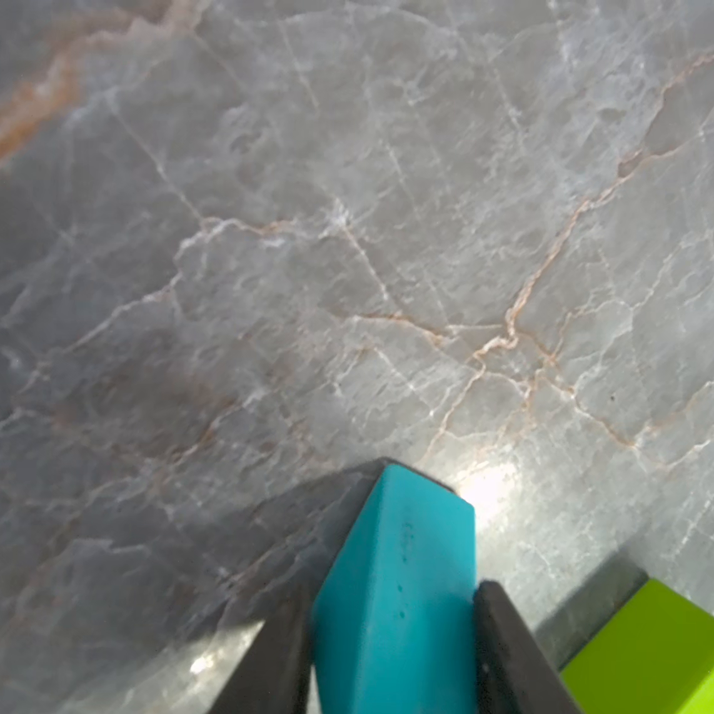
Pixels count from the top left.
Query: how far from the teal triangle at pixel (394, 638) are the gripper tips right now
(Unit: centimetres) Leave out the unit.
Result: 1.9
